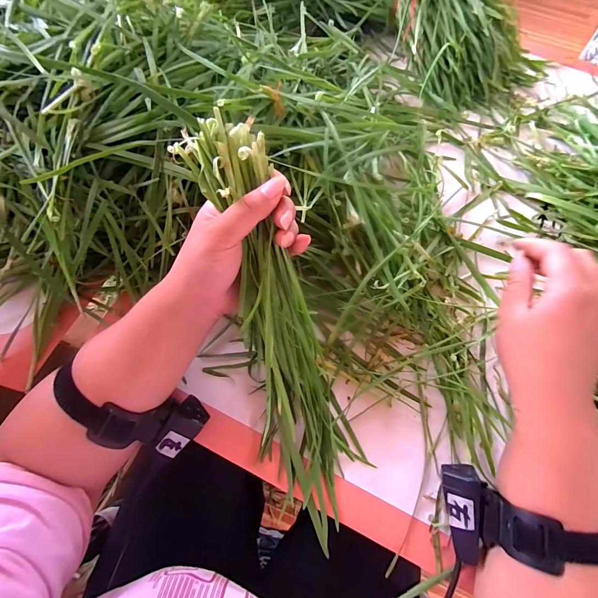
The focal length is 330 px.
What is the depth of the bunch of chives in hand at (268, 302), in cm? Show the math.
Endpoints: (197, 120), (325, 534)
Physical size ~ 38.3 cm
Apparent size = sqrt((325 - 197)**2 + (534 - 120)**2) = 433 px
Distance from the camera = focal length * physical size / apparent size = 330 * 38.3 / 433 = 29.2 cm
